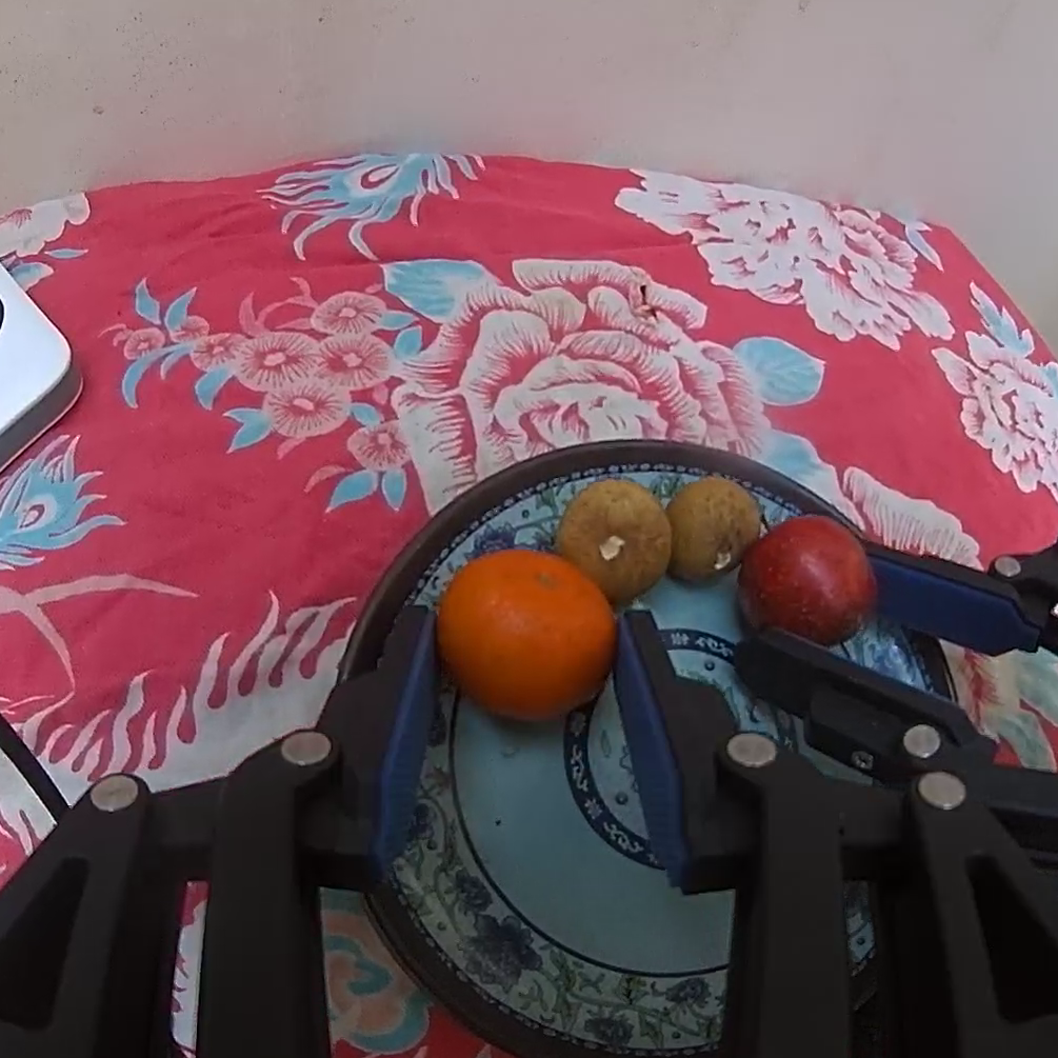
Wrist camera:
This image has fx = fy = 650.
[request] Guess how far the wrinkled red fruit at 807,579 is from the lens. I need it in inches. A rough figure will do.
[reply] 5 in
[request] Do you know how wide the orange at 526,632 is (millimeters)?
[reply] 32 mm
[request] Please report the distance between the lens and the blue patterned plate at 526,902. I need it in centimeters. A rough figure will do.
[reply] 10 cm
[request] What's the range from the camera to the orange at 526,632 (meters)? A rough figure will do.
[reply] 0.11 m
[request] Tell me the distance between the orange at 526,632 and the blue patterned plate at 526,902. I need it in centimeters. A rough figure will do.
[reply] 6 cm
